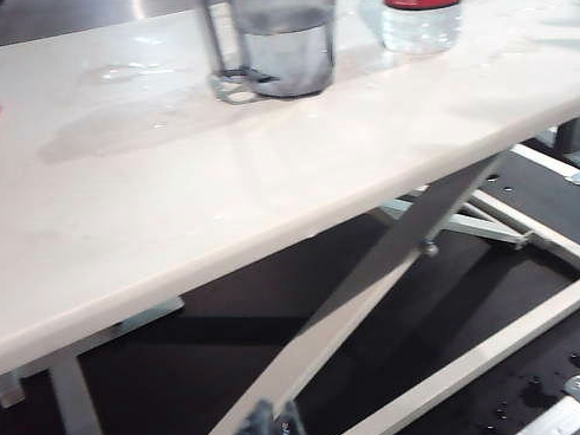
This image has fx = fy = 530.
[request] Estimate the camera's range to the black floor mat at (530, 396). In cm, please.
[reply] around 52.5 cm
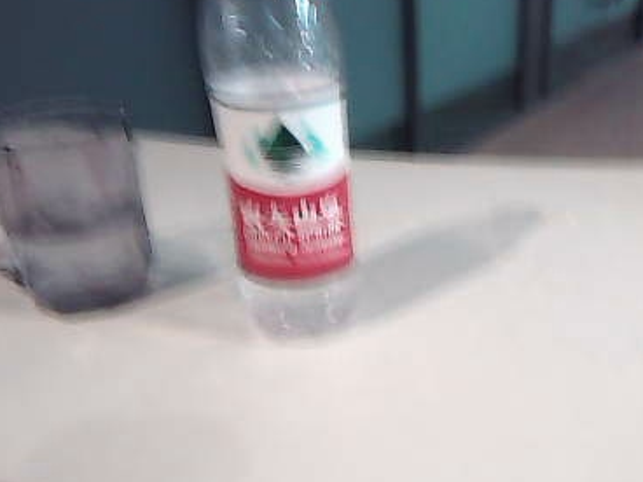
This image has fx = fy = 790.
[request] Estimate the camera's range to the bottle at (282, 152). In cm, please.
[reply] around 36.8 cm
